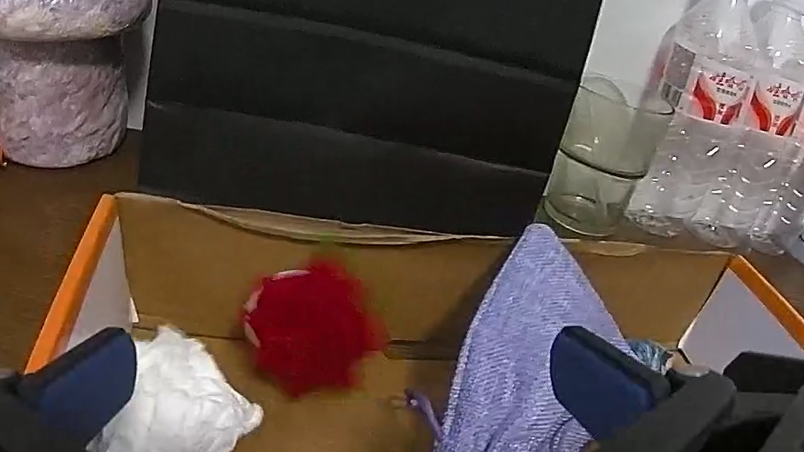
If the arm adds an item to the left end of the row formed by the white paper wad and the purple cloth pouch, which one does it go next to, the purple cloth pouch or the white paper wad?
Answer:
the white paper wad
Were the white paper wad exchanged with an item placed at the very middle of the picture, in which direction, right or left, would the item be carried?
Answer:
left
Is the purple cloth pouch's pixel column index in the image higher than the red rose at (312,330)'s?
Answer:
yes
